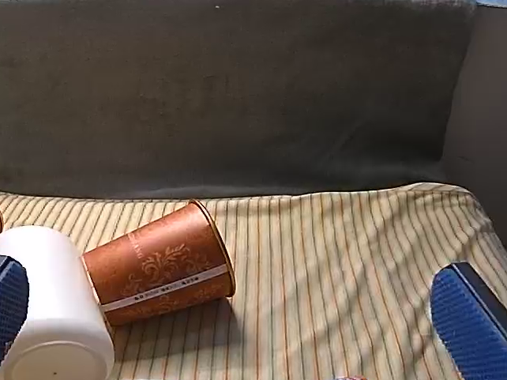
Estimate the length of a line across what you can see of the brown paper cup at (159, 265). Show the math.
Physical span ≈ 5.7 cm
Endpoints: (144, 225), (175, 309)
Span in pixels = √((175 - 144)² + (309 - 225)²) = 90 px
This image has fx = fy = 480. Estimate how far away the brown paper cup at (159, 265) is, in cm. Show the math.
Distance from the camera = focal length · physical span / span in pixels = 480 · 5.7 / 90 = 30.4 cm
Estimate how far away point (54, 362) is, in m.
0.213
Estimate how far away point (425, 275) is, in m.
0.331
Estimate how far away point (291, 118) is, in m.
0.475
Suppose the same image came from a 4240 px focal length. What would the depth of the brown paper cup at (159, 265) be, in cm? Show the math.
Distance from the camera = focal length · physical span / span in pixels = 4240 · 5.7 / 90 = 268.5 cm
